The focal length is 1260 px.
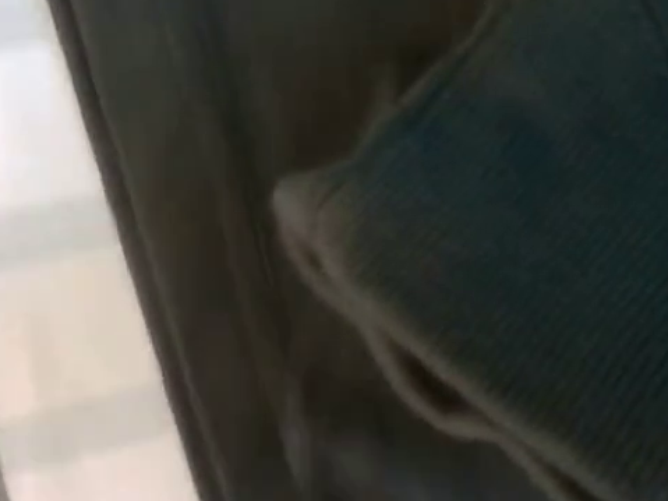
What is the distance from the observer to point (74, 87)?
21.6 centimetres

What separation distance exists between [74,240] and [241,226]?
2.9 centimetres

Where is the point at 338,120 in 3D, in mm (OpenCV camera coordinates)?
(1, -23, 222)

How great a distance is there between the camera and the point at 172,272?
222 millimetres

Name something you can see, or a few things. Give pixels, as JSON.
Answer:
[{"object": "ribbed cuff", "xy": [632, 310]}]

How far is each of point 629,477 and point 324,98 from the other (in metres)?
0.109

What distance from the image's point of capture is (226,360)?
22.7 centimetres

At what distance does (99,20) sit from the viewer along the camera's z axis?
0.694 feet

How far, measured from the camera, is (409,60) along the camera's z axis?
8.69 inches

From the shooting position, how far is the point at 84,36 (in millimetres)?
212

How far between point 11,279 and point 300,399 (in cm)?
5.6

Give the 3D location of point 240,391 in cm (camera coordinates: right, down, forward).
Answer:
(-1.7, 2.6, 22.8)

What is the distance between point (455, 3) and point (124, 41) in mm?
57

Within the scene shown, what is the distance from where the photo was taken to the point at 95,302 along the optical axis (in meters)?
0.223

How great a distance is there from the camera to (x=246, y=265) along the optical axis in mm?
224
